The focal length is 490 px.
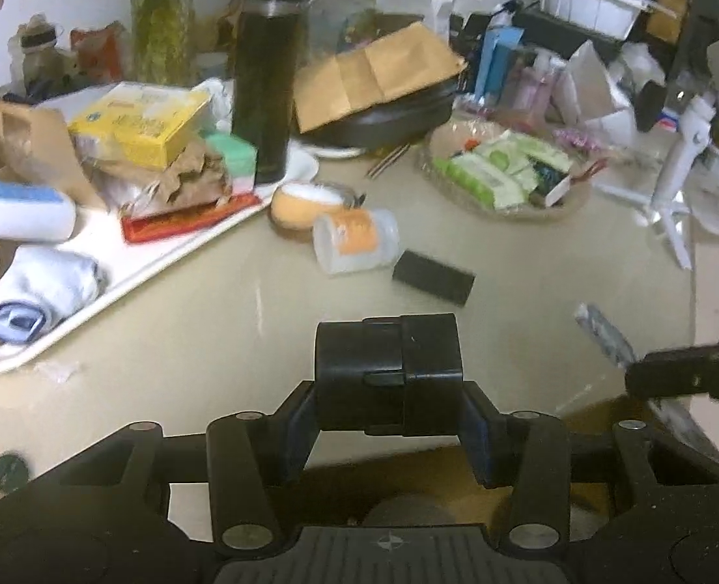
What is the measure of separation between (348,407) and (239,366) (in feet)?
0.703

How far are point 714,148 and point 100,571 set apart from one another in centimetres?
182.3

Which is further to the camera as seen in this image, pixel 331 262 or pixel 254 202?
pixel 254 202

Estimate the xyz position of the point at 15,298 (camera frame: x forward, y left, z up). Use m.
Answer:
(0.279, 0.243, -0.006)

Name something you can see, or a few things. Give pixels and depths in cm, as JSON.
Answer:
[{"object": "black box", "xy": [389, 373], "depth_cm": 13.4}]

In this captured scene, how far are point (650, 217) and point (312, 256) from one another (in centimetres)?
49.3

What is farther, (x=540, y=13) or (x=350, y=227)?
(x=540, y=13)

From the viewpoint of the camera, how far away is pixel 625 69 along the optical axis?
0.955 metres

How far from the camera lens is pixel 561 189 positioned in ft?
1.771

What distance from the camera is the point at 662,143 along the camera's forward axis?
2.990 feet

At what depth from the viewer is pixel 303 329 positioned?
0.370 m

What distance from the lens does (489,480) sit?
0.101 meters

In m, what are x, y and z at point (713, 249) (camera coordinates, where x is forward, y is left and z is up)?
(1.070, -0.970, 0.115)

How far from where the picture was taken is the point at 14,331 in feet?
0.913

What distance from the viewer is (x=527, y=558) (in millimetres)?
57

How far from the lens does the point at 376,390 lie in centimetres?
13.4

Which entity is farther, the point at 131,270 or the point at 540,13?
the point at 540,13

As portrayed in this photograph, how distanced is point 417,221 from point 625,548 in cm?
46.3
